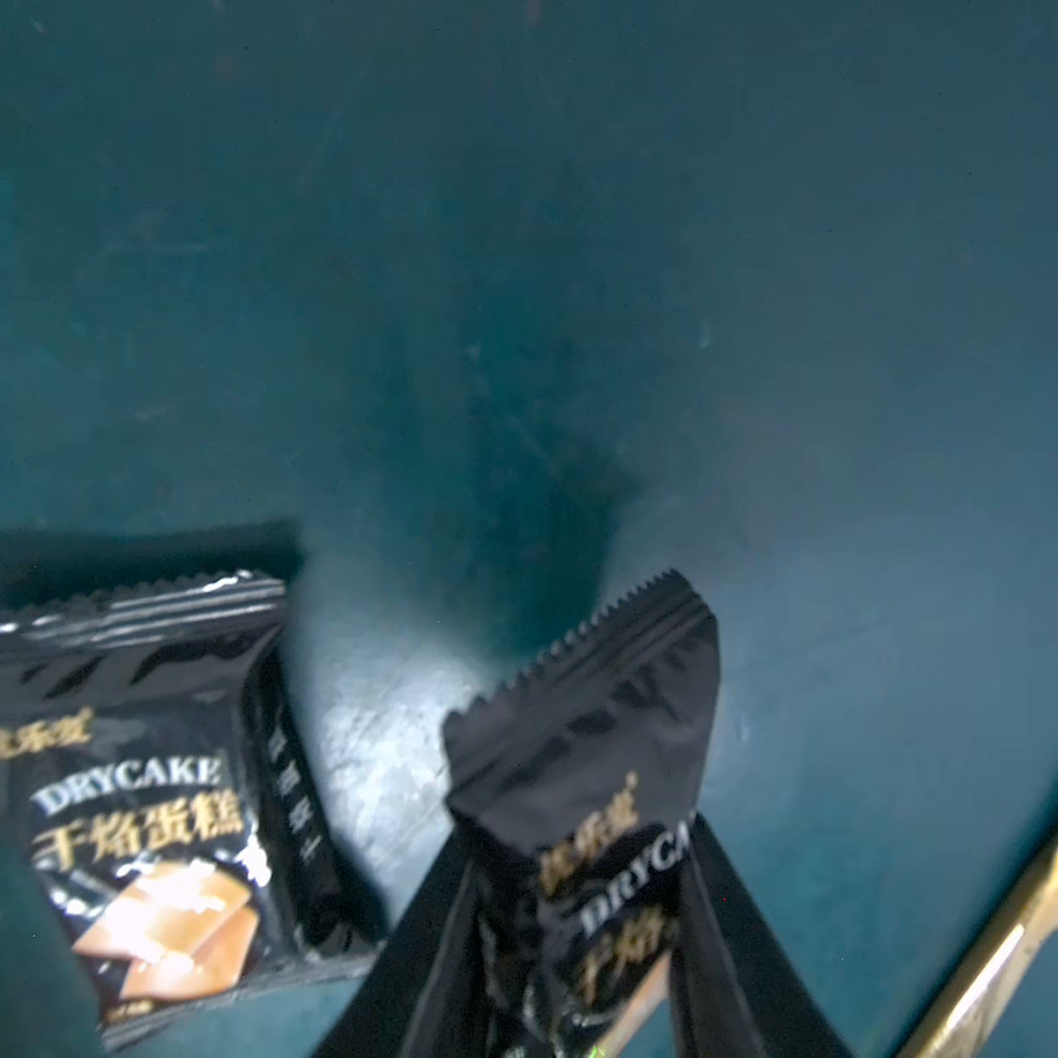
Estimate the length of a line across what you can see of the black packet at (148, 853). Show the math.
Actual size ≈ 7.6 cm
Opposite edges: (85, 596), (188, 1012)
Size in pixels = √((188 − 85)² + (1012 − 596)²) = 429 px
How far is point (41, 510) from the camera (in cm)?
9.7
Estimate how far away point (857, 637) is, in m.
0.128
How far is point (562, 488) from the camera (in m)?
0.110
